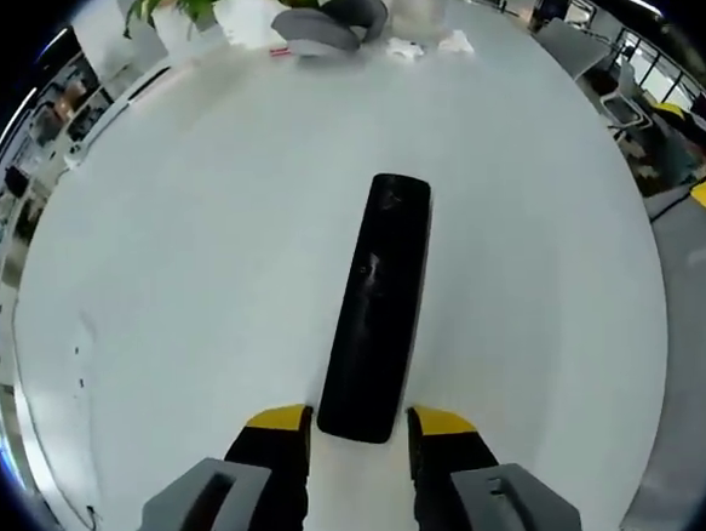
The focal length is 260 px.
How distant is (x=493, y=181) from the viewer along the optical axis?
169mm

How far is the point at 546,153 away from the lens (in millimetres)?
183

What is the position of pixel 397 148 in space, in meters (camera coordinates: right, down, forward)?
(0.034, -0.091, 0.182)

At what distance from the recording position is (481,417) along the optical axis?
0.377ft

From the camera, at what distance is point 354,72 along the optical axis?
23.2cm

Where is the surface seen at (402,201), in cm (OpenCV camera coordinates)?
(3.0, -3.8, 14.9)

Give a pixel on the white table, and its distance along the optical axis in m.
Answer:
[181,283], 0.153 m

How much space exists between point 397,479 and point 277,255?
15.4 cm

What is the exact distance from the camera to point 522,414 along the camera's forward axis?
0.112 meters

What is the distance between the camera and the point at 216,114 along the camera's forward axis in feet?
0.725

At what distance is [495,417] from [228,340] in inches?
6.62

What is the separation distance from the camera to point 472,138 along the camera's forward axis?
18.6cm

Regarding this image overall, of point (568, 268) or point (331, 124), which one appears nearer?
point (568, 268)

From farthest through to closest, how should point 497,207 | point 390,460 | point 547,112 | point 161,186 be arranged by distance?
1. point 547,112
2. point 161,186
3. point 497,207
4. point 390,460

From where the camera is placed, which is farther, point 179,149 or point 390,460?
point 179,149

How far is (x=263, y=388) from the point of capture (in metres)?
0.128

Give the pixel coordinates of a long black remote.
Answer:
[377,307]

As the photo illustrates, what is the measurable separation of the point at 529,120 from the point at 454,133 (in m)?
0.120

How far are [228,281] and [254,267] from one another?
2.1 cm
